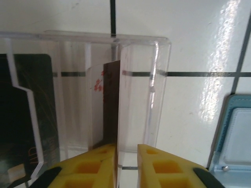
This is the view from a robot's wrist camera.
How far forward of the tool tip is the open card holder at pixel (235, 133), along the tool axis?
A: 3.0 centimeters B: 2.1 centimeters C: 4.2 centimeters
C
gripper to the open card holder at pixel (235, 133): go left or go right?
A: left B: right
B
